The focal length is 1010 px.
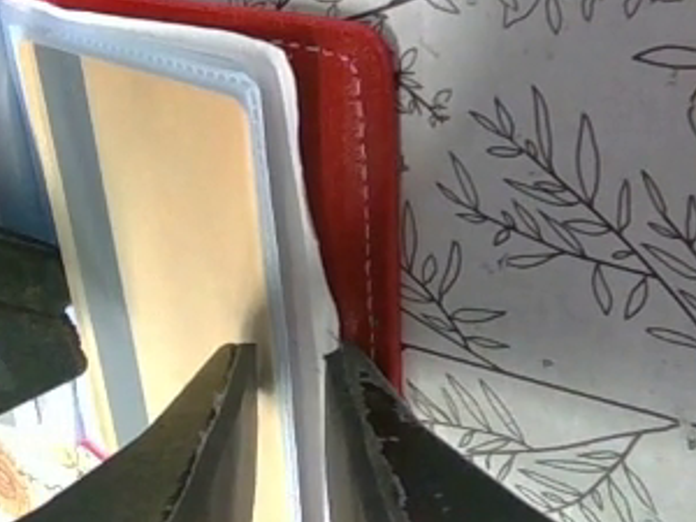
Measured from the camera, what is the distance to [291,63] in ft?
0.44

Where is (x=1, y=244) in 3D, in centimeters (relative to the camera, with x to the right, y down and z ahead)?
(-6.1, -0.3, 17.4)

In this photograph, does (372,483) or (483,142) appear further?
(483,142)

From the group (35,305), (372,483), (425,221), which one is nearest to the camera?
(372,483)

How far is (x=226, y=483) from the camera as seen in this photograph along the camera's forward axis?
0.09m

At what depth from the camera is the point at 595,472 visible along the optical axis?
0.14 meters

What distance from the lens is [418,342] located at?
145mm

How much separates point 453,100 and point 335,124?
1.8 cm

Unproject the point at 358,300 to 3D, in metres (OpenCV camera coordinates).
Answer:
(0.001, 0.006, 0.145)

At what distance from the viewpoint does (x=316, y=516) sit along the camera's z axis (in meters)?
0.17

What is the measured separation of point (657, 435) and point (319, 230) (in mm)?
53

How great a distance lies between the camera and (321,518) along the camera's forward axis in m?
0.17

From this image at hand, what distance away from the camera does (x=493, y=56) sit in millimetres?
117

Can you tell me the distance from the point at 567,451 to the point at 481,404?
0.01 metres

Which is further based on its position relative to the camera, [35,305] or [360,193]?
[35,305]

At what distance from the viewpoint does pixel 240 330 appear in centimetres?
15.6

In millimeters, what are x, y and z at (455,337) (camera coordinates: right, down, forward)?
(15, 10, 140)

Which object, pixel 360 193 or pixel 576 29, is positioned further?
pixel 360 193

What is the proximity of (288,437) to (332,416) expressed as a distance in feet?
0.11

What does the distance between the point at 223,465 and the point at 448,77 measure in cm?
5.5

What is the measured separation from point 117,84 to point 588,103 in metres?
0.07

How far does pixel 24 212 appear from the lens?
179mm

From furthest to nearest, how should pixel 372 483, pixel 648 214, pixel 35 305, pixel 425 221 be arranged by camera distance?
pixel 35 305 → pixel 425 221 → pixel 648 214 → pixel 372 483
